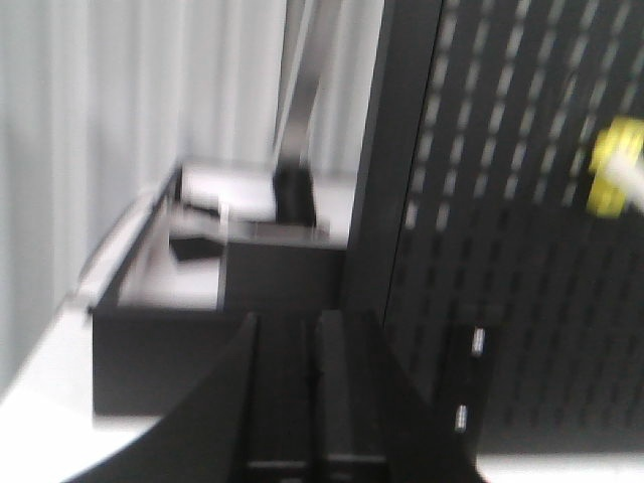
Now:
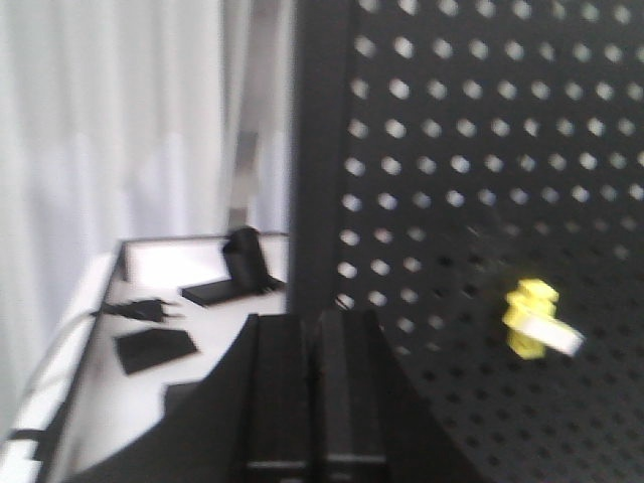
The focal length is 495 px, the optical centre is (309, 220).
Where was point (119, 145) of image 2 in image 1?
[179, 86]
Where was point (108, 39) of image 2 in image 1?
out of view
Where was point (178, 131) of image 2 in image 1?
[237, 79]
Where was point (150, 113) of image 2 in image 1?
[212, 57]
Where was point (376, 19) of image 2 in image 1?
out of view
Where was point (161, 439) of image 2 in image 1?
on the gripper
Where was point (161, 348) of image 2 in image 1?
[212, 245]
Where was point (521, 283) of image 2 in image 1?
[609, 137]
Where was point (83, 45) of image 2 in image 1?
out of view
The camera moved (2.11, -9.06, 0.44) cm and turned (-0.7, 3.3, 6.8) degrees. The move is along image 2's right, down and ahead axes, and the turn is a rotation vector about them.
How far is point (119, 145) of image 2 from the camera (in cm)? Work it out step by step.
Same point in image 1: (179, 86)
Lens distortion: small
Corrected for the turn = (179, 86) rotated by (0.7, -3.3, -6.8) degrees = (132, 95)
Disparity in y = 95 - 145 = -50 px
Pixels from centre = 95 - 220 = -125 px
Depth = (focal length * move down - pixels from centre * move ahead) / disparity = (495 * (-9.06) - (-125) * 0.44) / (-50) = (-4484.7 - (-55)) / (-50) = -4429.7 / (-50) = 88.6 cm
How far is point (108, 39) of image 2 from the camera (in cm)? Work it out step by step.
Same point in image 1: out of view, so can't triangulate
Estimated depth ≈ 84.3 cm
